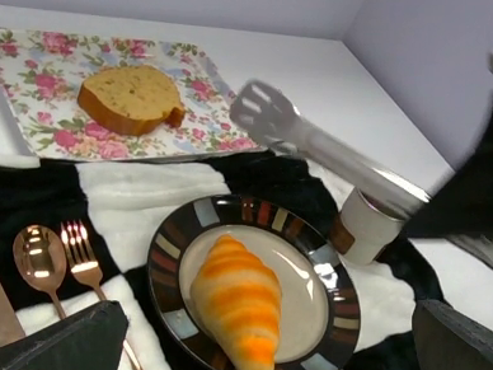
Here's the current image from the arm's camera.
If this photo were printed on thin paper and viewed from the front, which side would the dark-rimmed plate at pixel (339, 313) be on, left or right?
right
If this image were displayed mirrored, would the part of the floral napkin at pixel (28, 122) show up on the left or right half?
right
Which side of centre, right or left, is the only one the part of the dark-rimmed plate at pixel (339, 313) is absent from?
left
